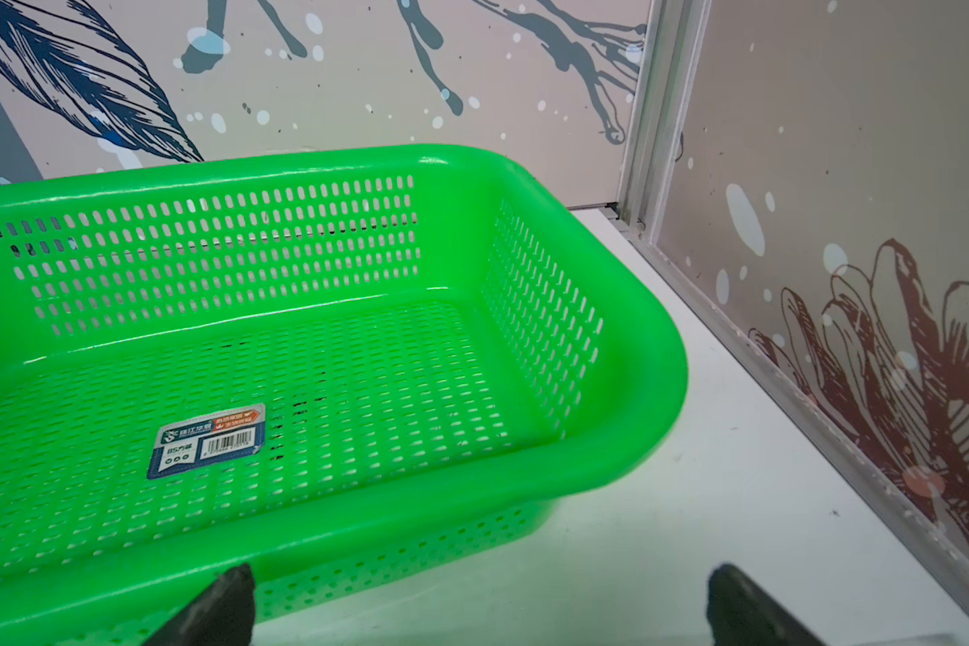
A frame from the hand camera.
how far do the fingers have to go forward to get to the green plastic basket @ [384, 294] Approximately 9.9 inches.
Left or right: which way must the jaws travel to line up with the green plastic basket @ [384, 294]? Going by the photo, left.
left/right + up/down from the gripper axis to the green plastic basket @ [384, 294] It's 3.0 inches left and 1.6 inches down.
